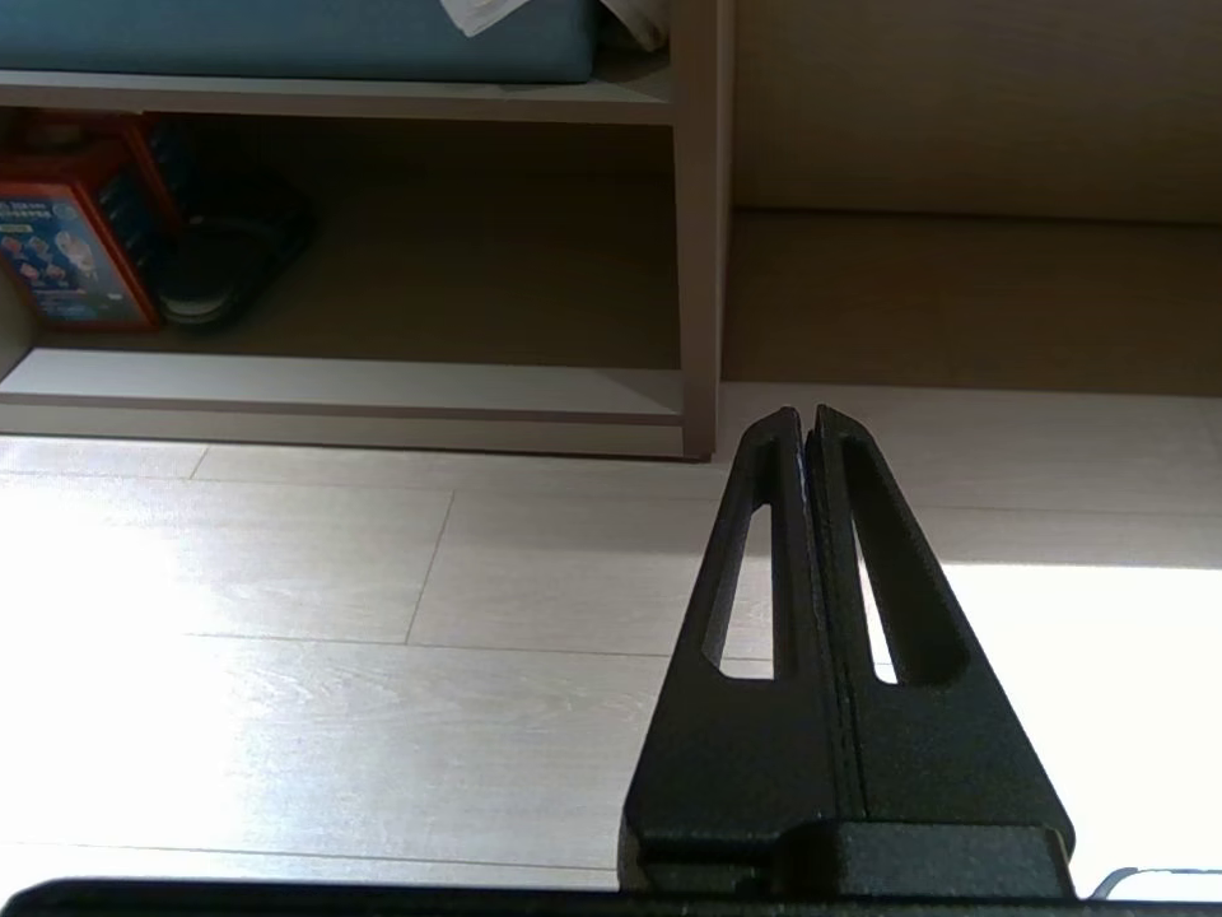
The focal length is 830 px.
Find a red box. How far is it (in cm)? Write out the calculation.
Position in the image: (59, 208)
Endpoints: (8, 271), (150, 205)
Size in the image = sqrt((150 - 8)^2 + (271 - 205)^2) = 157 px
True size ≈ 16.4 cm
Distance = focal length * true size / size in the image = 830 * 16.4 / 157 = 86.7 cm
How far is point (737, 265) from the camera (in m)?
1.197
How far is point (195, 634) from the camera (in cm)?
80.8
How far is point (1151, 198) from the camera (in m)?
1.241
